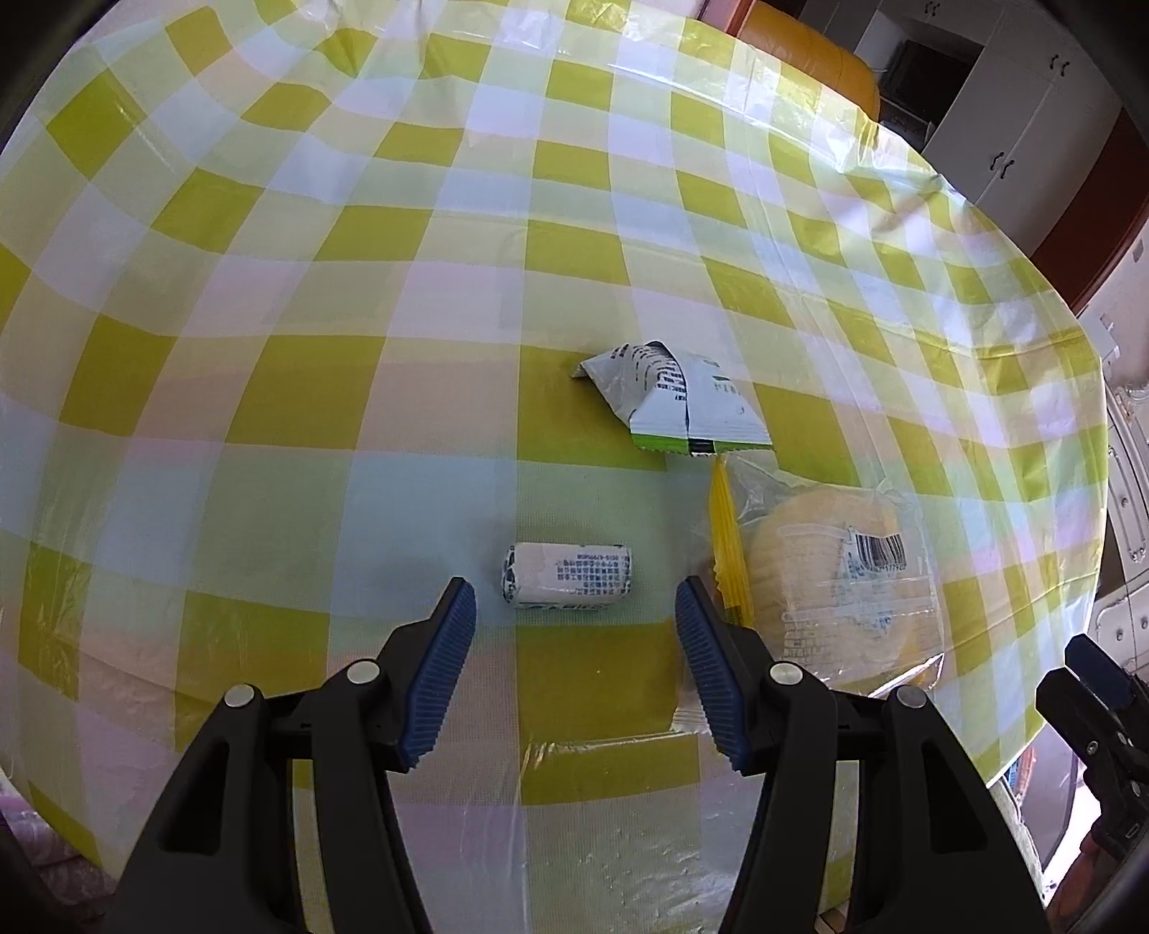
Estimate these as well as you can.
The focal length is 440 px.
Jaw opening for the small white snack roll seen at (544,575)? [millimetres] ~17 mm
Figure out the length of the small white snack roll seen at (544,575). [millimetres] ~35 mm
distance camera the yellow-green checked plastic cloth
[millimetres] ~178 mm
